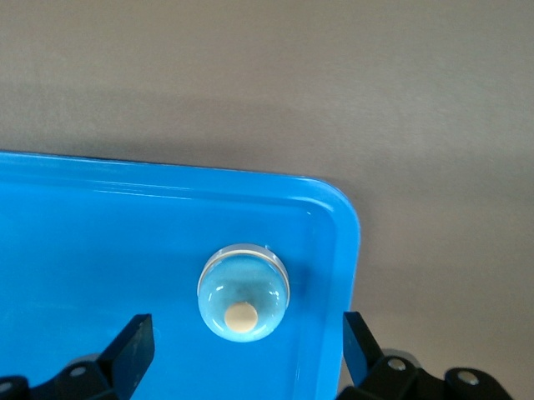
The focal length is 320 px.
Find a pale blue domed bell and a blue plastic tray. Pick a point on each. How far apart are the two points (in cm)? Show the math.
Pale blue domed bell: pixel (243, 292), depth: about 19.6 cm
Blue plastic tray: pixel (100, 233), depth: about 22.6 cm
Gap in the image plane: about 10.8 cm
Depth gap = 22.6 - 19.6 = 3.0 cm
Straight-line distance = sqrt(gap in the image plane^2 + depth gap^2) = sqrt(10.8^2 + 3.0^2) = 11.2 cm
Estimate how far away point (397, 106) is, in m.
0.211
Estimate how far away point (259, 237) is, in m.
0.226
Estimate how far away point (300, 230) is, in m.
0.224
